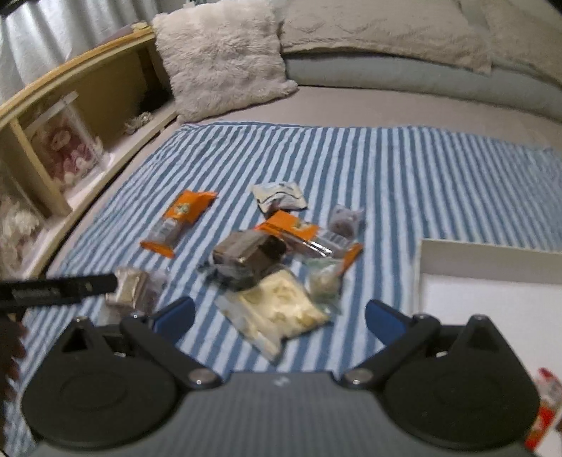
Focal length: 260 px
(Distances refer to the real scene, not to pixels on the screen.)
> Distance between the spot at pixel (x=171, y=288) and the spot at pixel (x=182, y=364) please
about 10.5 inches
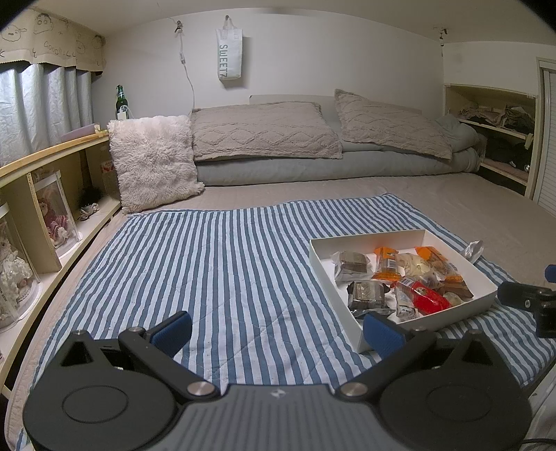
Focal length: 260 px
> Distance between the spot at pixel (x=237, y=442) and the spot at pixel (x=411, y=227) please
about 31.1 inches
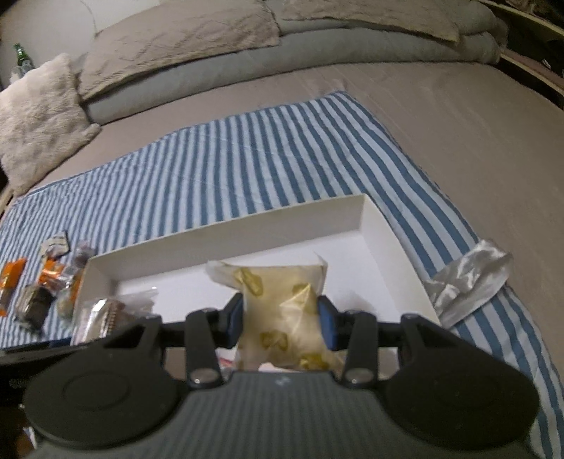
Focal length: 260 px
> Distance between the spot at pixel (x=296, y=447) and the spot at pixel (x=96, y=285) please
about 11.9 inches
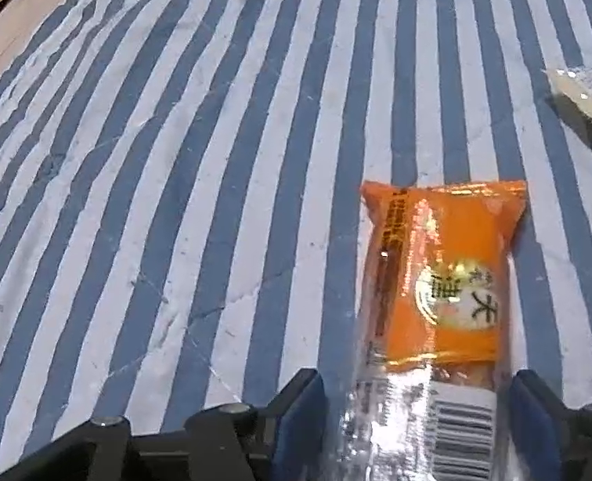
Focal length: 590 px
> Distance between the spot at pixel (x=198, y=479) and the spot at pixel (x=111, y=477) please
about 0.6 inches
